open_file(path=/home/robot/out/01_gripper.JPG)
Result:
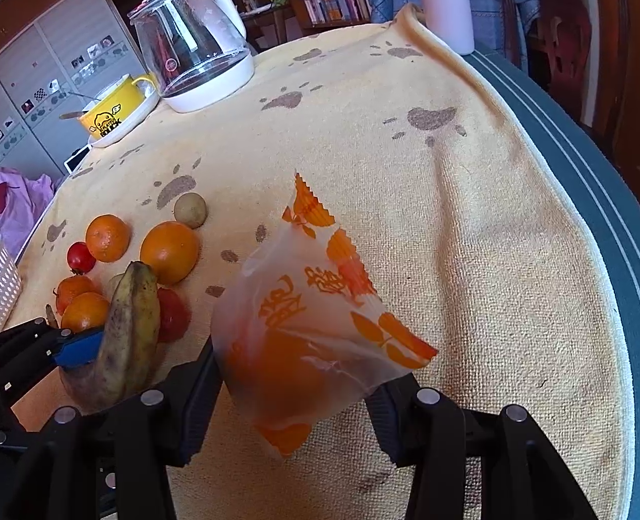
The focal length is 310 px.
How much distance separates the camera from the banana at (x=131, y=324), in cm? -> ~12.4 cm
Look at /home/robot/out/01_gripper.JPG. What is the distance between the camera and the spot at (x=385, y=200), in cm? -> ~18.3 cm
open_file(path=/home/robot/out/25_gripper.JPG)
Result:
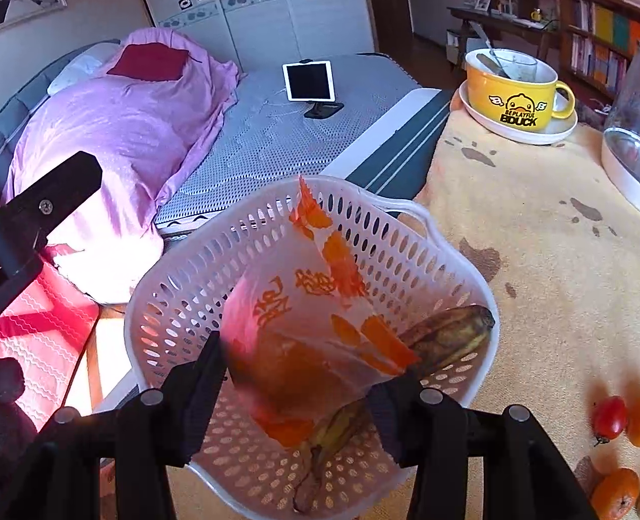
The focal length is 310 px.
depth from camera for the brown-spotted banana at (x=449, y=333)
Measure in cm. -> ~14.1 cm
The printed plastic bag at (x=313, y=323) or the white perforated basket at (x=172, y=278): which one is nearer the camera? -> the printed plastic bag
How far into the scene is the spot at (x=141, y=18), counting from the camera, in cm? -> ~220.9 cm
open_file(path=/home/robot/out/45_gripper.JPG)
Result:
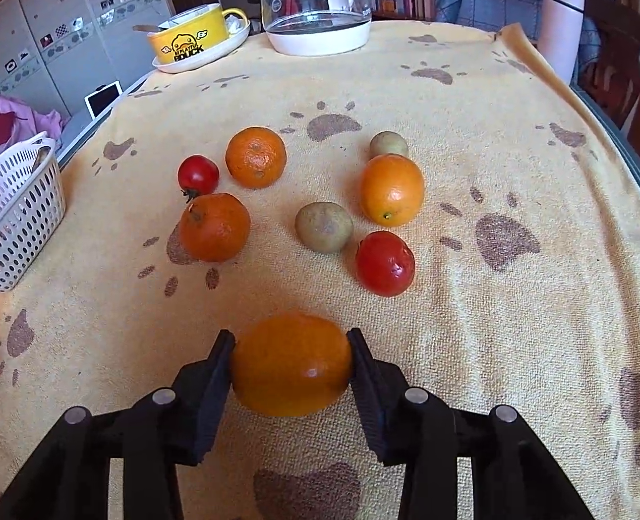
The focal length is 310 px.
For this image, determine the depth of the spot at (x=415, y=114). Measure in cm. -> ~23.6 cm
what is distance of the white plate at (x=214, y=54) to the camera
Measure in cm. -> ~37.7 cm
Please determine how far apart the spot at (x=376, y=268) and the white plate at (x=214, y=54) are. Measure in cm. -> ~43.7 cm
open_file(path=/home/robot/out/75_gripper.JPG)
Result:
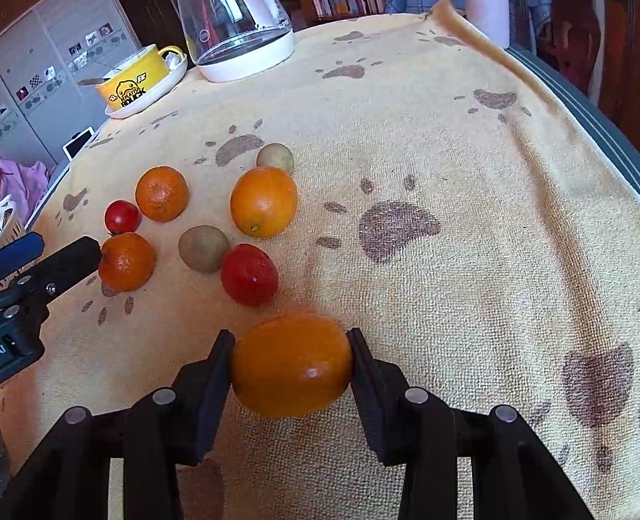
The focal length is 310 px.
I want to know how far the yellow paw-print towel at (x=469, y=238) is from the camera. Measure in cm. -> ~14.8 cm
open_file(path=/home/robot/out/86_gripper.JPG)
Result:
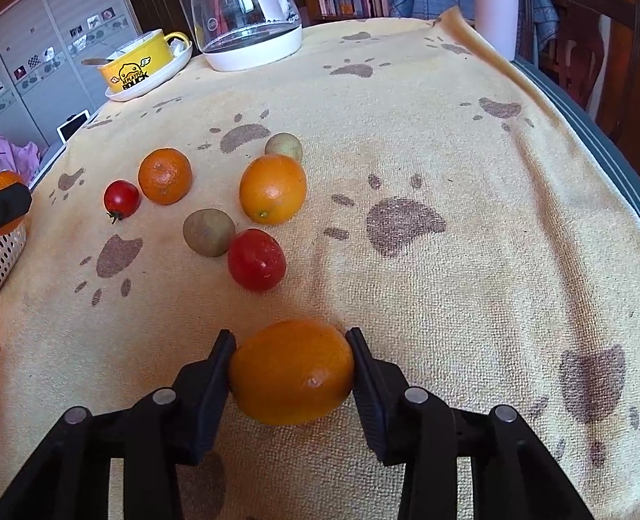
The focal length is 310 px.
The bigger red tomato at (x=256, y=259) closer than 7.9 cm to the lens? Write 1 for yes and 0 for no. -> 0
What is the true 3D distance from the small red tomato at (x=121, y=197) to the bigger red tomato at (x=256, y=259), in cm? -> ~13.8 cm
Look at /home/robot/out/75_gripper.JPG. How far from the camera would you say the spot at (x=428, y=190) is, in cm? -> ~17.2 cm
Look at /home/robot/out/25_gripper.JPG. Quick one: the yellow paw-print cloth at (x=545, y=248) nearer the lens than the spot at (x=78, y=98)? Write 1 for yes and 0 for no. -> 1
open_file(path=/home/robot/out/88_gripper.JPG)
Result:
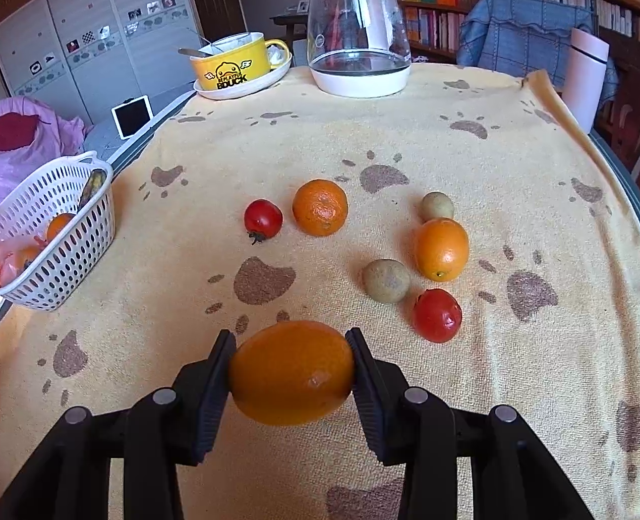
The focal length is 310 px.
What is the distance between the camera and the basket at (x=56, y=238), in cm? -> ~16.6 cm
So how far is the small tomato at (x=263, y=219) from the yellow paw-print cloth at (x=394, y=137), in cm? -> ~17.7 cm
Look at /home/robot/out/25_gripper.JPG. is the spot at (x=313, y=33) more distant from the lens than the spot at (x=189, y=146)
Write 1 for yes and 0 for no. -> 1
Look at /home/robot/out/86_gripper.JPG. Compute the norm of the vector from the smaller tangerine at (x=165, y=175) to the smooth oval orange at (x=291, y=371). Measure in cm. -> ~16.3 cm
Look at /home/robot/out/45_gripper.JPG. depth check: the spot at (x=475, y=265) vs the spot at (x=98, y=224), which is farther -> the spot at (x=98, y=224)
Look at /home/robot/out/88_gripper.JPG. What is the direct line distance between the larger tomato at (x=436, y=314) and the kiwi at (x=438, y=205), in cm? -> ~8.9 cm
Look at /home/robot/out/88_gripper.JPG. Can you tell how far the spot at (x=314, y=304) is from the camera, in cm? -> ~19.4 cm
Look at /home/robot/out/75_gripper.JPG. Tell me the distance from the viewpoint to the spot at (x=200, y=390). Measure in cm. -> ~7.8 cm
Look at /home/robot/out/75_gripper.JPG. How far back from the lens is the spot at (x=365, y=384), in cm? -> ~8.8 cm
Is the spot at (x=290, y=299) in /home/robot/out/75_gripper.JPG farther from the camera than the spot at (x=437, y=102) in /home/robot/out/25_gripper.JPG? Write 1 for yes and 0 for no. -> 0
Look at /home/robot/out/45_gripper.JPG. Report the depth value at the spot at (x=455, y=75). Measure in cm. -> ~27.1 cm
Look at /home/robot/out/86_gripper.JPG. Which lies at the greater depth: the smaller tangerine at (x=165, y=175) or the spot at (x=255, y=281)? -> the smaller tangerine at (x=165, y=175)
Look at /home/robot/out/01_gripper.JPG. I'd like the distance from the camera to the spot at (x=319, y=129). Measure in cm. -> ~25.1 cm
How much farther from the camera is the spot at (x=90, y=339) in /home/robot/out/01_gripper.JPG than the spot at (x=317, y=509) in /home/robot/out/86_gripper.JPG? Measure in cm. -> 5.2 cm
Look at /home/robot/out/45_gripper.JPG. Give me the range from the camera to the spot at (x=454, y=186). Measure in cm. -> ~18.5 cm
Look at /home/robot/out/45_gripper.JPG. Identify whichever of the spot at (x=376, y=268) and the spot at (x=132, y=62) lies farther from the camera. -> the spot at (x=132, y=62)
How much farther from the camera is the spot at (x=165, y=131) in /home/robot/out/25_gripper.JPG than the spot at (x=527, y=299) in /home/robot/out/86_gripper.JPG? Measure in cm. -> 86.8 cm
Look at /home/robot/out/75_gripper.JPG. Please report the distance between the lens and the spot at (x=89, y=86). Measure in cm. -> ~230.5 cm
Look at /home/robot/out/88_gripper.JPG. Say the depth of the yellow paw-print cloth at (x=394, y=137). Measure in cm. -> ~30.3 cm
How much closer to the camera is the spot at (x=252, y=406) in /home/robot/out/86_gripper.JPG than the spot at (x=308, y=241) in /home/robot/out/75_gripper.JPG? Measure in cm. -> 7.7 cm
